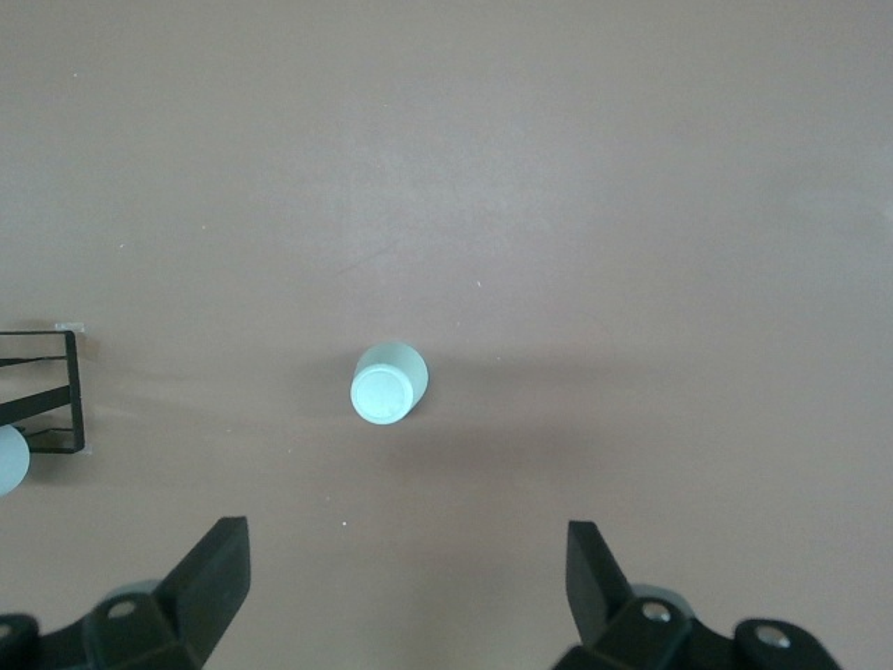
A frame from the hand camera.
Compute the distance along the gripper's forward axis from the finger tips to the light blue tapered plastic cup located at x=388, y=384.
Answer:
about 31.6 cm
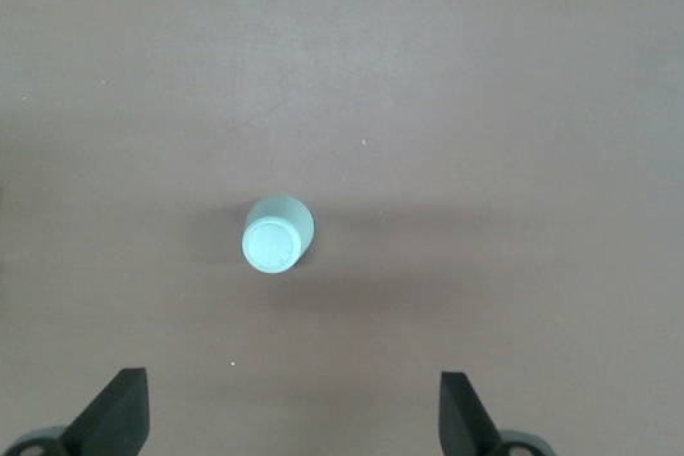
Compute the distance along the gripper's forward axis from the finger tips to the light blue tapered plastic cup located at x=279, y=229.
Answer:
about 30.5 cm
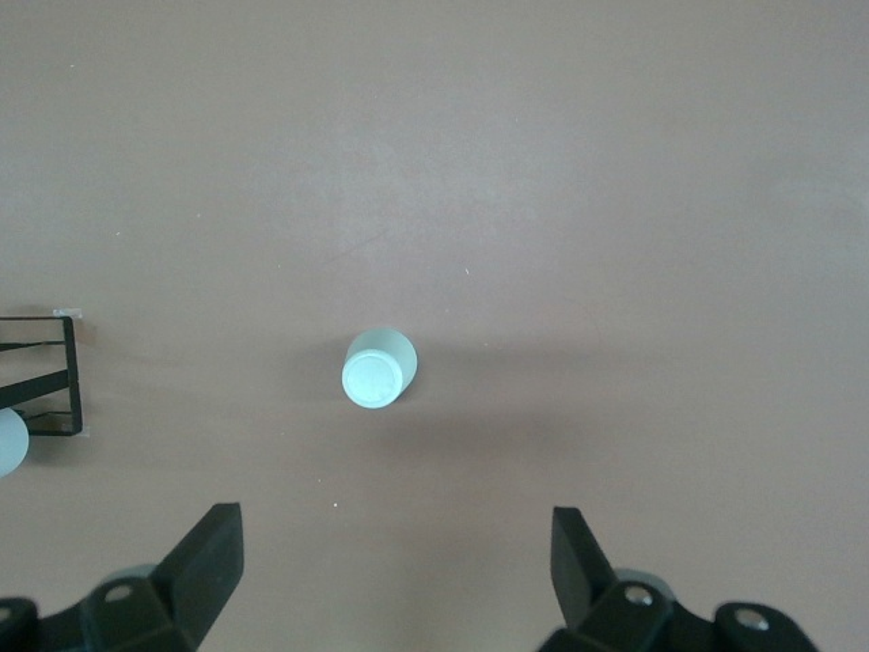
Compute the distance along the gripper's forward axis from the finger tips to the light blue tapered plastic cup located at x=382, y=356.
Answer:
about 31.5 cm
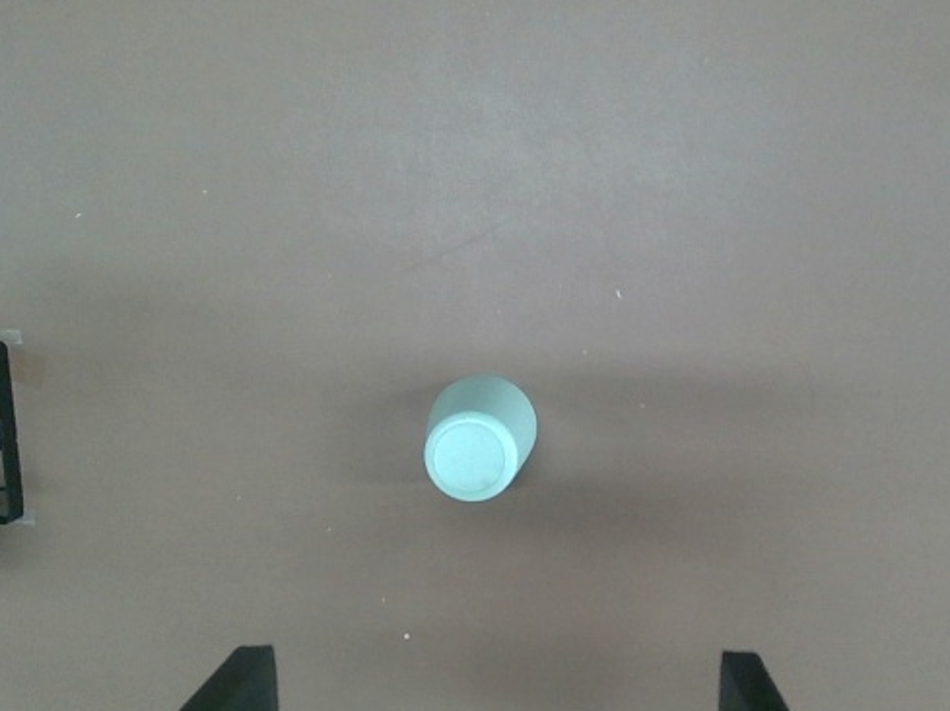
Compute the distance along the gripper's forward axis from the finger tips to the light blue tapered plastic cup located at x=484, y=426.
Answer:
about 28.6 cm
